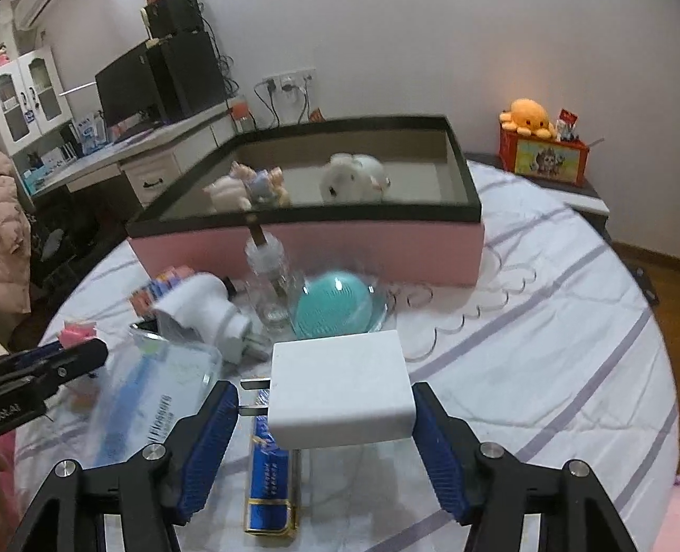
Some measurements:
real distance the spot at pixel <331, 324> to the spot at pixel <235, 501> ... 10 centimeters
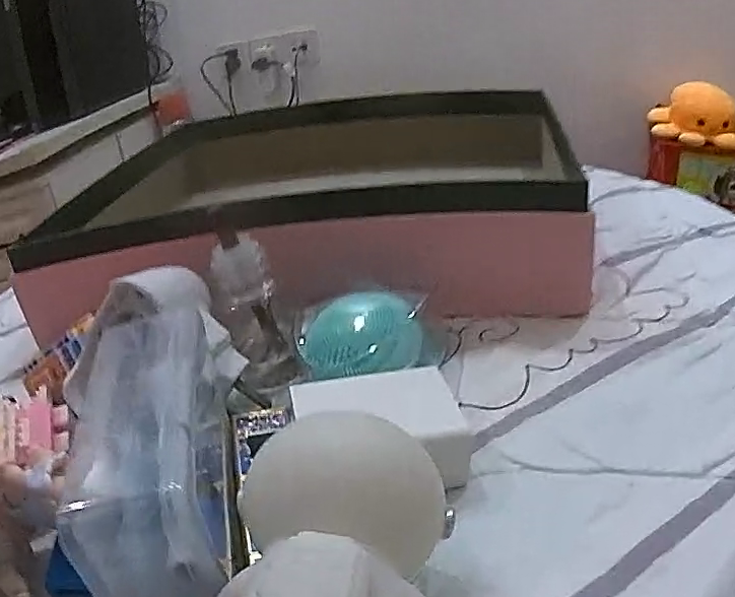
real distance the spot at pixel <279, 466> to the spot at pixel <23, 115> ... 167 centimeters
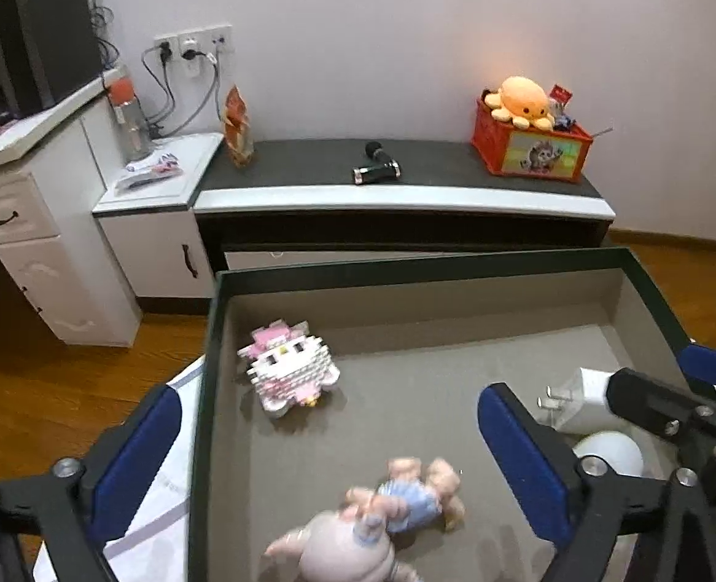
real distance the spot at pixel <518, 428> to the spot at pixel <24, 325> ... 162 centimeters
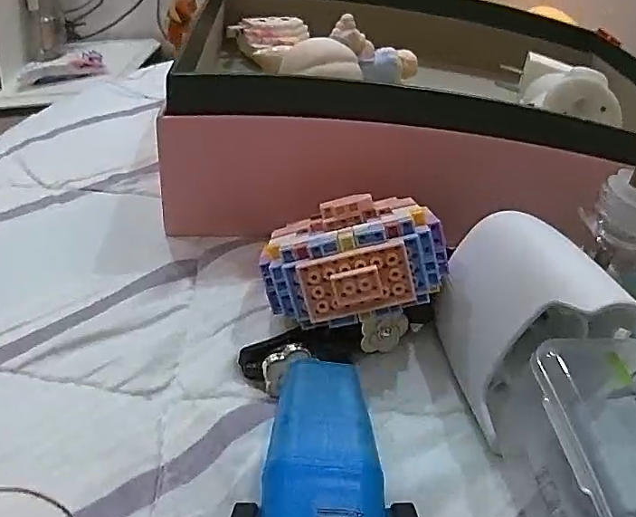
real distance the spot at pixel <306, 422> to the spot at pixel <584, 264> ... 8 centimeters
